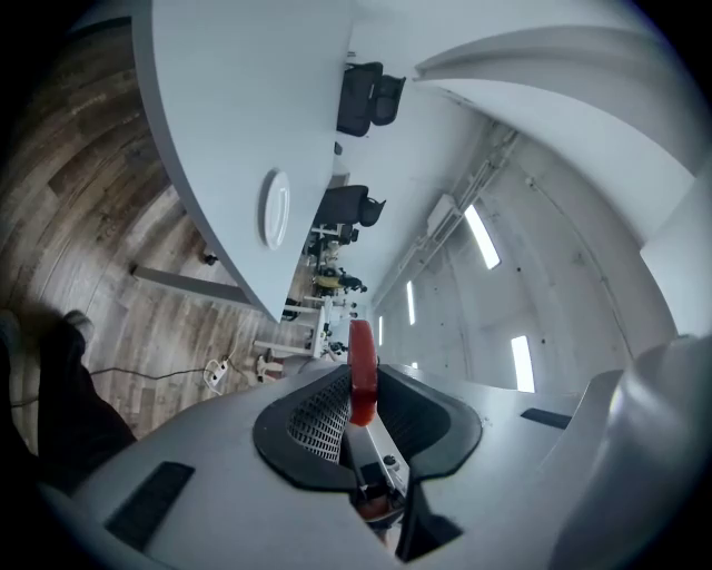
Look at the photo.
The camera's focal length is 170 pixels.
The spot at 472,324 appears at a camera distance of 289.7 cm.
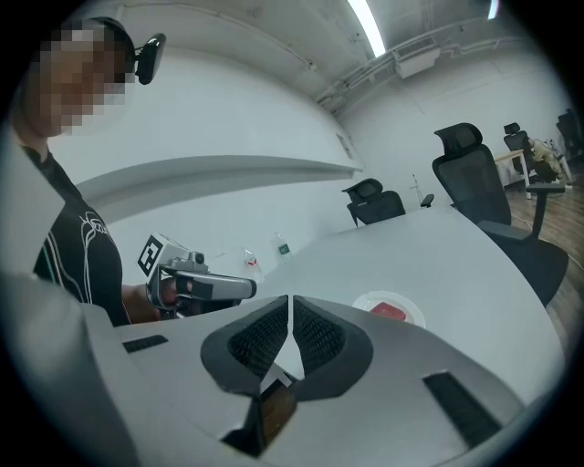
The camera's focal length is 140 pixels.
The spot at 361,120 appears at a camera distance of 246.0 cm.
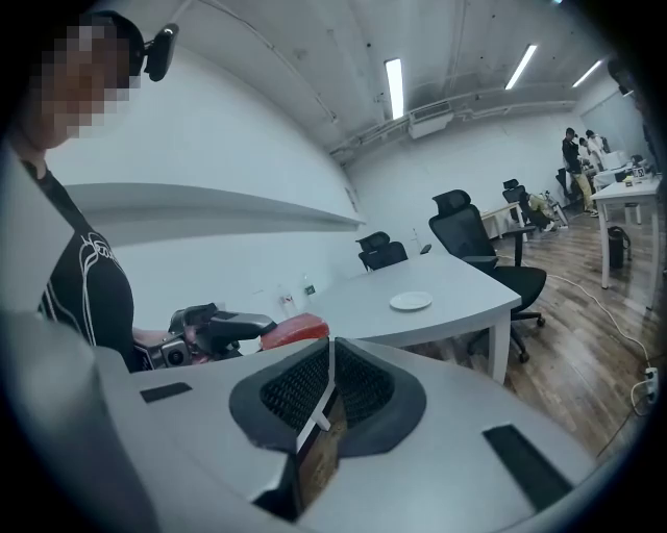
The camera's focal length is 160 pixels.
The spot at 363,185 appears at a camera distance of 361.3 cm.
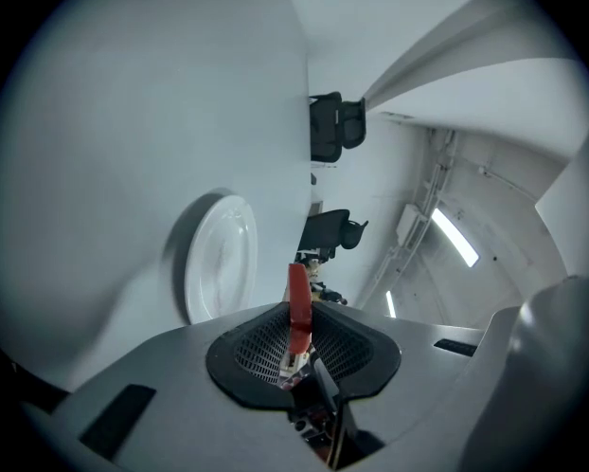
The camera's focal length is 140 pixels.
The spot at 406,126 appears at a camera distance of 205.8 cm.
